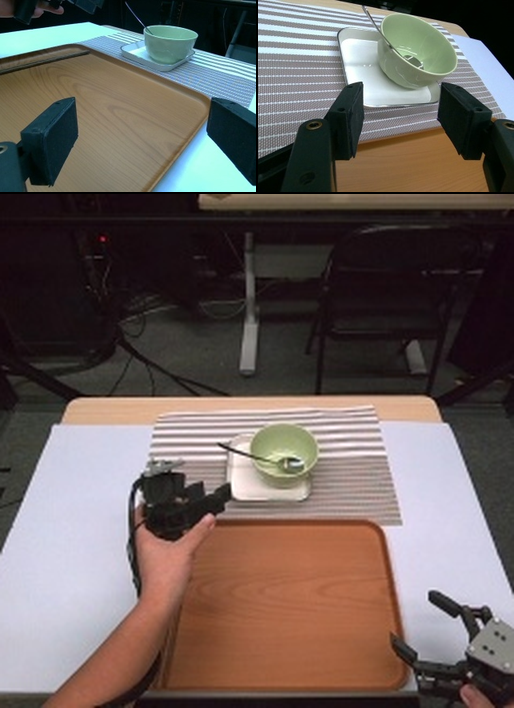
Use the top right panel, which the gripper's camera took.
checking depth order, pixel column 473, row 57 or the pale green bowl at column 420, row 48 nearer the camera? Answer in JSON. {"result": "pale green bowl at column 420, row 48"}
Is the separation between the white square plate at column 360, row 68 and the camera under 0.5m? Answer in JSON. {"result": true}
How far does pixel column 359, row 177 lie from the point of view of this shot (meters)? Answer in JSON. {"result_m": 0.173}
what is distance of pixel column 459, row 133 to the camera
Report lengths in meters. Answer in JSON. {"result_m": 0.084}
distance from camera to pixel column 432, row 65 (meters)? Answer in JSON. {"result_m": 0.289}
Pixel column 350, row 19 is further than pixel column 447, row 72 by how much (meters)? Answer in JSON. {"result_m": 0.109}
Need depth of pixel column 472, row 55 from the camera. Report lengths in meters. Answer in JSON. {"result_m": 0.426}
